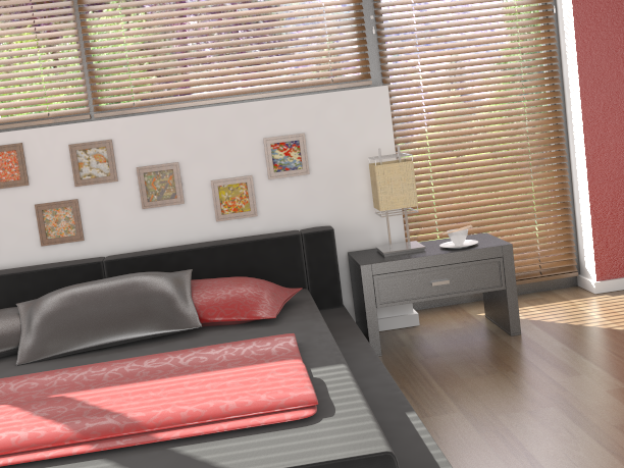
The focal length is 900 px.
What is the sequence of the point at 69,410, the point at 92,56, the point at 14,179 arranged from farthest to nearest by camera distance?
1. the point at 92,56
2. the point at 14,179
3. the point at 69,410

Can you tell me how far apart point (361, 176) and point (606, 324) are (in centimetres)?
133

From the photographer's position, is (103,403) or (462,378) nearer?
(103,403)

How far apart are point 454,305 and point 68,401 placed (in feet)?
8.46

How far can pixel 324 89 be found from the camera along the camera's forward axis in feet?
15.1

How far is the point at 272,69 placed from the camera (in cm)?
463

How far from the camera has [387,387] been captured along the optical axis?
3.04m

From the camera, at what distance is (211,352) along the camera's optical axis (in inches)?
124

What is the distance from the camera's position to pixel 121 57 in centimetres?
448

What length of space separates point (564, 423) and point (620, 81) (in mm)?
2227

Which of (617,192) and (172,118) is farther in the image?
(617,192)

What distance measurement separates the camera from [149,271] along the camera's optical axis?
4172 millimetres

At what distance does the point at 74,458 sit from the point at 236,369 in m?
0.63

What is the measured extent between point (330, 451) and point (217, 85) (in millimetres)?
2718

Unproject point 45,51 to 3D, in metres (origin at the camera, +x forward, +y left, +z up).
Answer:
(4.44, 1.31, 0.90)

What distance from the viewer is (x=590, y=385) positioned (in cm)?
335

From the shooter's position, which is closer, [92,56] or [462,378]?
[462,378]

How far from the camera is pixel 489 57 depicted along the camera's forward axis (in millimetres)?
4741

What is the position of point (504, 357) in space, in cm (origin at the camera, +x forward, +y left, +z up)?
(383, -81, -52)

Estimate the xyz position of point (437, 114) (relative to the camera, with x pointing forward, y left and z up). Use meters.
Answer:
(4.70, -0.66, 0.62)

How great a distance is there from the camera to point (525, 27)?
4738mm

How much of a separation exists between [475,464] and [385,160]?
1.94 metres

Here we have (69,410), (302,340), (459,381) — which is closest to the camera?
(69,410)
